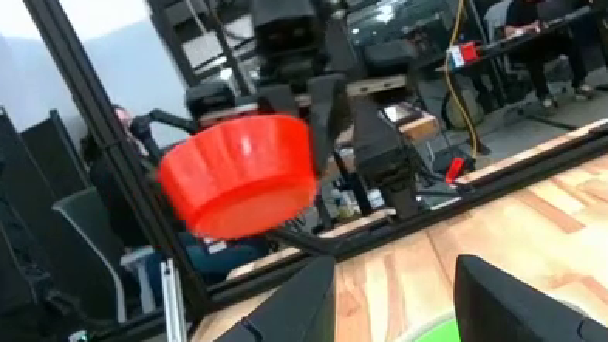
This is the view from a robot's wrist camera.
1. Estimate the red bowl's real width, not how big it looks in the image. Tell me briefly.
It measures about 3.9 inches.
